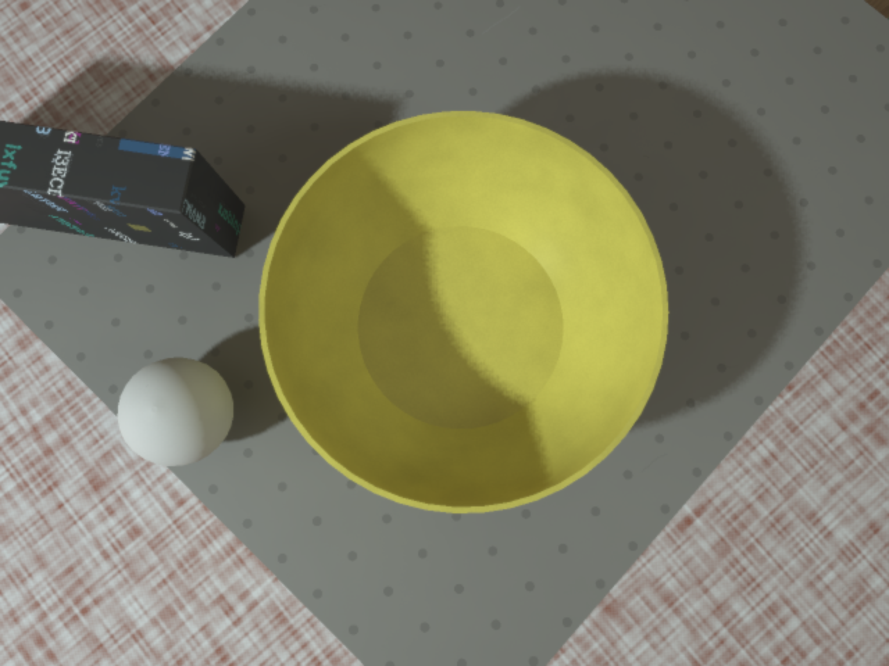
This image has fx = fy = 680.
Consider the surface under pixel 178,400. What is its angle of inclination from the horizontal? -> ~24°
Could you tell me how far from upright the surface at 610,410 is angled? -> ~21°
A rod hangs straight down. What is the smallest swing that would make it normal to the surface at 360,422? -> ~53°
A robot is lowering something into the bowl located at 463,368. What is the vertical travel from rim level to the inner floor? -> ~2 inches
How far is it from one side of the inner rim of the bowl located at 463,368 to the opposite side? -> ~6 inches
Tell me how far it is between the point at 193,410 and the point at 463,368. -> ~4 inches
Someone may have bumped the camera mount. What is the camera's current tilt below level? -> ~81°
